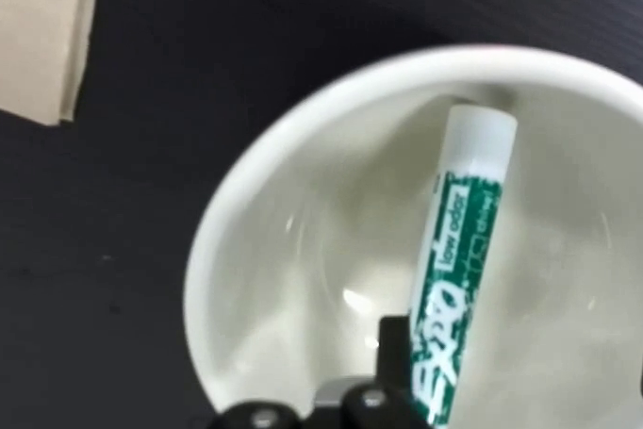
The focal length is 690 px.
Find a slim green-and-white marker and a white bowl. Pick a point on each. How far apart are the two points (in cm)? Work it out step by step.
Slim green-and-white marker: at (481, 127), depth ≈ 15.8 cm
White bowl: at (618, 226), depth ≈ 19.3 cm
Offset across the image ≈ 4.7 cm
Depth offset = 19.3 - 15.8 = 3.5 cm
Total distance = sqrt(offset across the image^2 + depth offset^2) = sqrt(4.7^2 + 3.5^2) = 5.9 cm
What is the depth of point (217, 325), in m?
0.15
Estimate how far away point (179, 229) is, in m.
0.21
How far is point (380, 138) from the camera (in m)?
0.18
